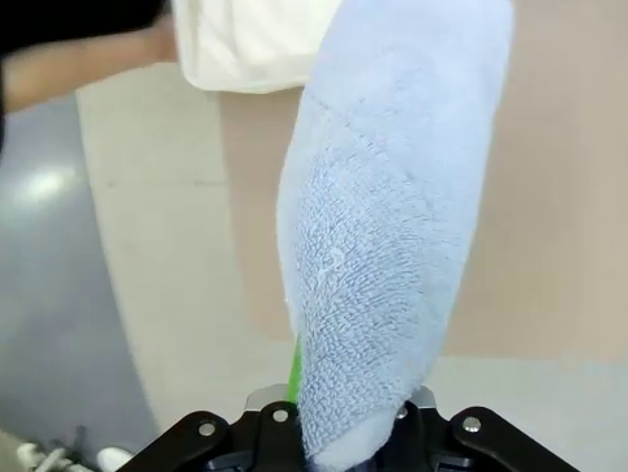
- is the matte tan table at x=564, y=177 closer than 120 cm to the camera
Yes or no?
= yes
- Depth to the cloth at x=394, y=215, please. Use centimetres. Digits only.
= 12.6
- Taking depth into account, what's the distance between the cloth at x=394, y=215 and the matte tan table at x=564, y=177 in centimetres? Digits only.
= 48.6
- Report the depth value at the spot at x=242, y=132. Use centimetres. Digits only.
= 60.0
